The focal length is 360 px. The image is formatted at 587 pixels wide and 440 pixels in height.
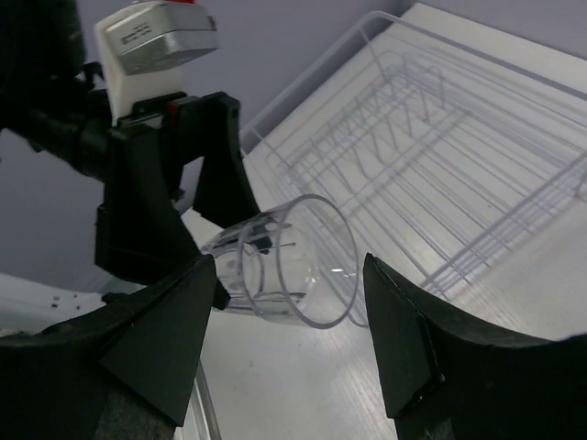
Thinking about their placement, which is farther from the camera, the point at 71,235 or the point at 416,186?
the point at 71,235

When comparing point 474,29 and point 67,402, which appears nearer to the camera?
point 67,402

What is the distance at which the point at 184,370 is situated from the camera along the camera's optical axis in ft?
0.365

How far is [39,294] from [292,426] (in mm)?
361

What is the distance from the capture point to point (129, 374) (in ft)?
0.251

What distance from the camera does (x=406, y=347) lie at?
0.087 metres

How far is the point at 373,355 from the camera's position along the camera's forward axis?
1.432ft

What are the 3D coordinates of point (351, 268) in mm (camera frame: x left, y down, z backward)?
(-35, 34, -245)

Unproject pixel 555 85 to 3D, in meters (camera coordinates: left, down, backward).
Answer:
(-0.334, -0.174, -0.468)

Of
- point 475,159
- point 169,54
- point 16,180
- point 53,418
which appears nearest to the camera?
point 53,418

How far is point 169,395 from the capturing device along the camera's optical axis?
99mm

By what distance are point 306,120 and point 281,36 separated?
0.528 ft

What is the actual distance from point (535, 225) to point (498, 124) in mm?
159

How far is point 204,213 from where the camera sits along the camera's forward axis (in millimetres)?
305

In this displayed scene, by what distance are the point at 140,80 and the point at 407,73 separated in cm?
52.9

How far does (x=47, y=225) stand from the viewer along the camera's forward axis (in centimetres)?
70.5

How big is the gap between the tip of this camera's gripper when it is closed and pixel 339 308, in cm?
9.4

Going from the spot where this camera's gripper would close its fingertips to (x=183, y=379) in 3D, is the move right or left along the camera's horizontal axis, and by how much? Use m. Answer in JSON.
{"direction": "left", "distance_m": 0.031}

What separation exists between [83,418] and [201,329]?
0.065 metres

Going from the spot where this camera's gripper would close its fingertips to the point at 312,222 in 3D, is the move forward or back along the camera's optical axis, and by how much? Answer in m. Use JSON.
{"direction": "forward", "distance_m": 0.099}

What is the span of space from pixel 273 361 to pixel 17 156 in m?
0.550

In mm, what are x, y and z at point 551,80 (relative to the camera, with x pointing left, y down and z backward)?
(-335, -184, -476)

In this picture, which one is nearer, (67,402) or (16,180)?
(67,402)

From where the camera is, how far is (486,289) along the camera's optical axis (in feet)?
1.327

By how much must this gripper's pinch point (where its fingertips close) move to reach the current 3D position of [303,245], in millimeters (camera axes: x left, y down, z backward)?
(-7, 0, -101)

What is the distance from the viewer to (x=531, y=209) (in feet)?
1.374

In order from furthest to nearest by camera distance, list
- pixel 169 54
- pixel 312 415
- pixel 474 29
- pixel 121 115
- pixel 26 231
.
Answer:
pixel 26 231
pixel 474 29
pixel 312 415
pixel 121 115
pixel 169 54
